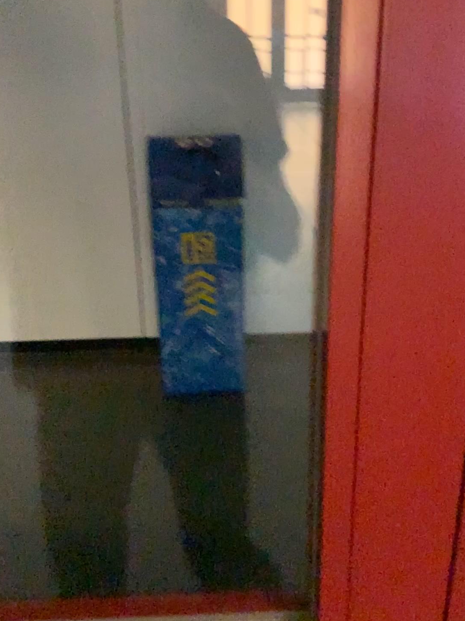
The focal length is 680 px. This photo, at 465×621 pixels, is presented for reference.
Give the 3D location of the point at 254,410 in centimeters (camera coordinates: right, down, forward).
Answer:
(9, 42, 286)

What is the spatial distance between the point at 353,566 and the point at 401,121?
1.00 feet

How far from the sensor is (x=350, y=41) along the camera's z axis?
343mm

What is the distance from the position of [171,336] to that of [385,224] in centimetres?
76

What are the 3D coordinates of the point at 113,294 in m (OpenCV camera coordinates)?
(-0.18, -0.02, 1.05)

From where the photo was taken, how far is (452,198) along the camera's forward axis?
0.38m

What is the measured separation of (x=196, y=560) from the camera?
6.83ft

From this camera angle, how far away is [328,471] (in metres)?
0.45

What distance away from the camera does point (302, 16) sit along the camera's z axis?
2.81 metres

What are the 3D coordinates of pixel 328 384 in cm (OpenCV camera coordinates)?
(6, 5, 43)

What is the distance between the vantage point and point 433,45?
34 centimetres

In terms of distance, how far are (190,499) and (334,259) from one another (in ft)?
6.78

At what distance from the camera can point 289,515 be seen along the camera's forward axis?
228 cm

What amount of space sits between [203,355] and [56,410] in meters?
1.91

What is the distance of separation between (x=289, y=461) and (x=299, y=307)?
0.94m

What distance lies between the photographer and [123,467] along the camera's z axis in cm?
252

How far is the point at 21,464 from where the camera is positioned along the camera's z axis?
254 cm
